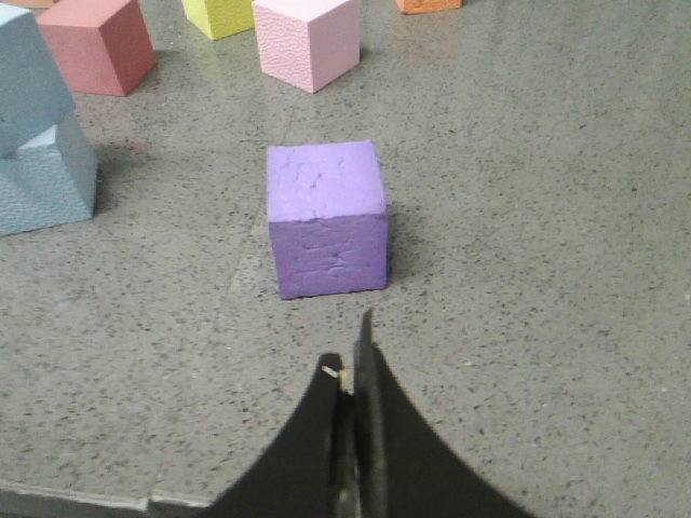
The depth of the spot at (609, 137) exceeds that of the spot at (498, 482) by 160 mm.
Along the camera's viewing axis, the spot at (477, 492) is 65 mm out.
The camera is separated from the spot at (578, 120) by 398 mm.
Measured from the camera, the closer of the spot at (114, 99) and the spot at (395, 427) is the spot at (395, 427).
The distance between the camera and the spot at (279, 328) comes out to 279 mm.
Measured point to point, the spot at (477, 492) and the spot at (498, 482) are 177 mm apart.
